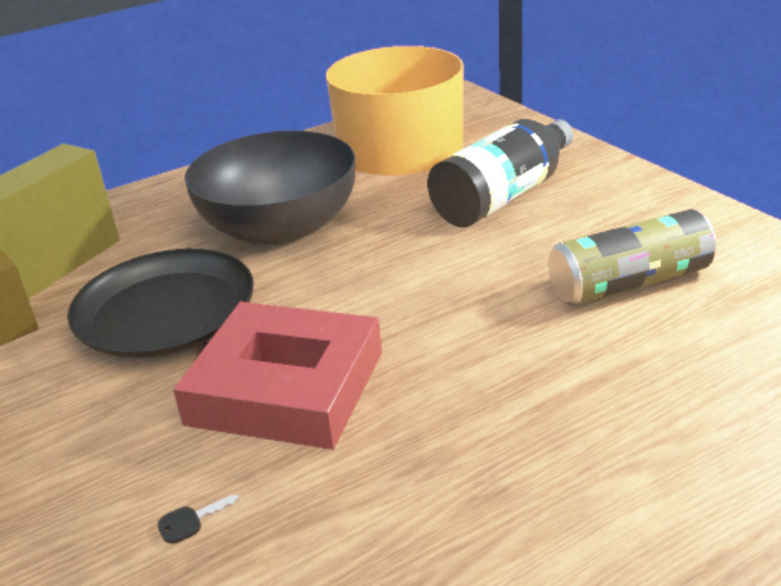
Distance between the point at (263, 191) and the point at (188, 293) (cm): 18 centimetres
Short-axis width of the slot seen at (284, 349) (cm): 3 centimetres
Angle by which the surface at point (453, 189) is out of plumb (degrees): 0 deg
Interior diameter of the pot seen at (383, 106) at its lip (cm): 15 centimetres
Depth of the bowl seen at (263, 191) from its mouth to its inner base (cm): 6 centimetres
